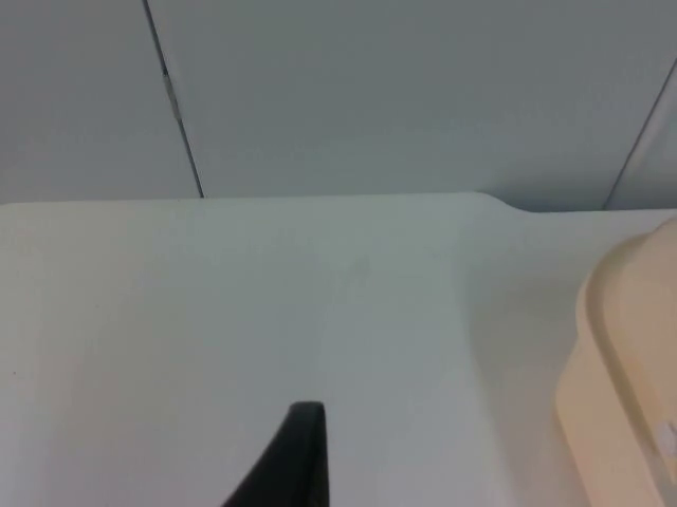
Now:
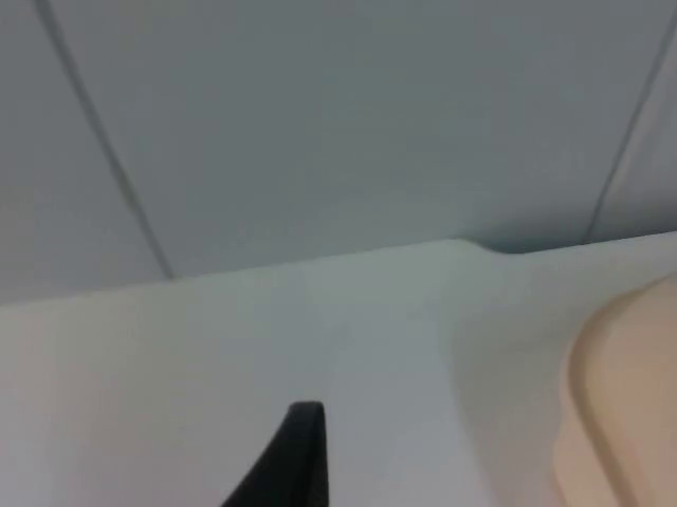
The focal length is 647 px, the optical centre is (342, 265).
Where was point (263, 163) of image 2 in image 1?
[307, 88]
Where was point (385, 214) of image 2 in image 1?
[414, 159]
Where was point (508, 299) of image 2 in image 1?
[524, 252]
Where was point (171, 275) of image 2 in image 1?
[202, 194]
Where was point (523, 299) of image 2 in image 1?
[538, 253]
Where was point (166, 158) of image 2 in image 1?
[215, 71]
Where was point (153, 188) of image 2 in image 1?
[198, 101]
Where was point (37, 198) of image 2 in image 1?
[85, 96]
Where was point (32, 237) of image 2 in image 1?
[73, 137]
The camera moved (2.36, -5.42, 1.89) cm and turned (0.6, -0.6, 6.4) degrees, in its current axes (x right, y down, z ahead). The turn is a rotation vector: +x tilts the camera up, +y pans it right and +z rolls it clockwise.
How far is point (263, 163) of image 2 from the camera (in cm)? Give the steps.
Same point in image 1: (307, 88)
Lens distortion: small
Corrected for the turn = (307, 88) rotated by (-0.6, 0.6, -6.4) degrees = (295, 100)
Parallax in y = 100 - 163 = -63 px
Pixels from centre = 100 - 265 = -165 px
Depth = (focal length * move down - pixels from centre * move ahead) / parallax = (647 * (-5.42) - (-165) * 1.89) / (-63) = (-3506.74 - (-311.85)) / (-63) = -3194.89 / (-63) = 50.7 cm
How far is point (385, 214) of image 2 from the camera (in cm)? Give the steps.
Same point in image 1: (414, 159)
Lens distortion: small
Corrected for the turn = (414, 159) rotated by (-0.6, 0.6, -6.4) degrees = (409, 158)
Parallax in y = 158 - 214 = -56 px
Pixels from centre = 158 - 265 = -107 px
Depth = (focal length * move down - pixels from centre * move ahead) / parallax = (647 * (-5.42) - (-107) * 1.89) / (-56) = (-3506.74 - (-202.23)) / (-56) = -3304.51 / (-56) = 59.0 cm
